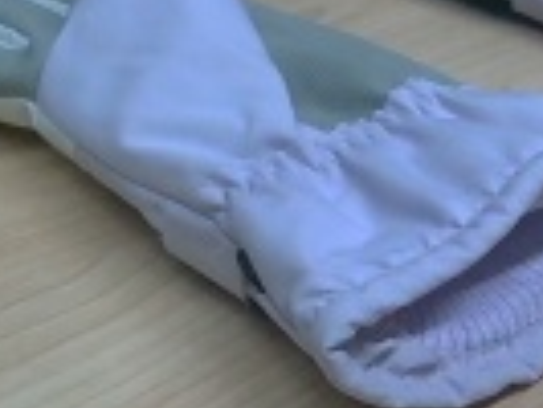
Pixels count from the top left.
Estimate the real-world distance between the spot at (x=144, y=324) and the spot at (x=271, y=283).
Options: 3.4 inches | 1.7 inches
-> 1.7 inches
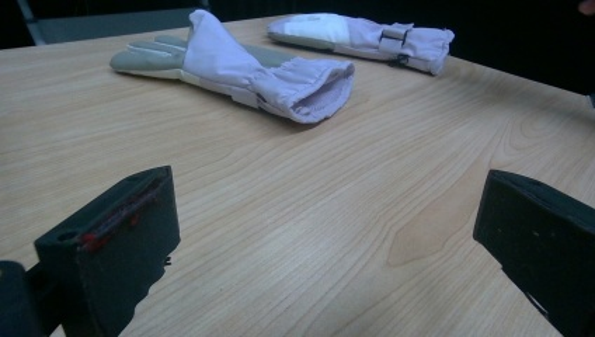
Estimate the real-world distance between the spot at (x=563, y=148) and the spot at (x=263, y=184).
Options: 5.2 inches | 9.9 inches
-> 9.9 inches
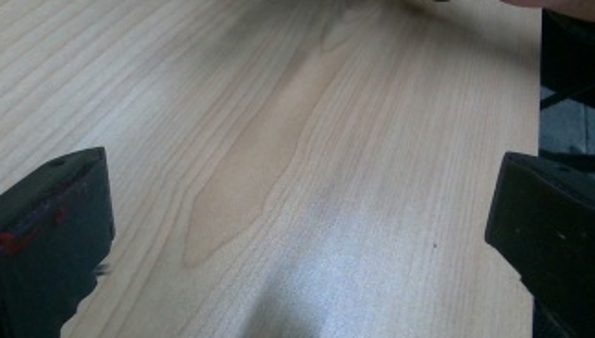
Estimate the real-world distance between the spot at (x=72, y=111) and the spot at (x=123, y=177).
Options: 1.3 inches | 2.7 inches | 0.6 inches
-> 1.3 inches
